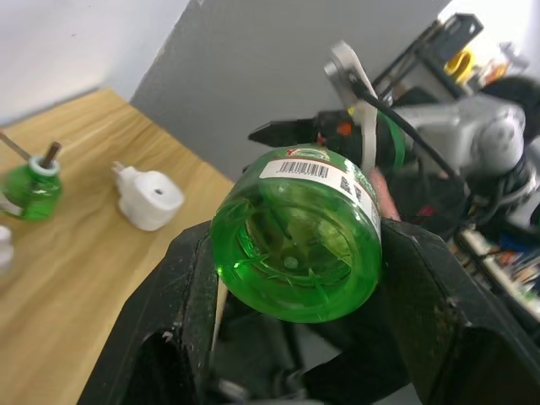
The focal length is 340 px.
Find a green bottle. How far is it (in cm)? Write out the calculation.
Pixel: (297, 245)
Opposite edges: (296, 146), (296, 322)
Size in pixels = 322 - 146 = 176 px
True size ≈ 5.1 cm
Distance from the camera = focal length × true size / size in pixels = 340 × 5.1 / 176 = 9.9 cm
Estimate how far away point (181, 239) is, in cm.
8.6
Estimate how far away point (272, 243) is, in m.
0.092
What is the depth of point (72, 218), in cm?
31.7
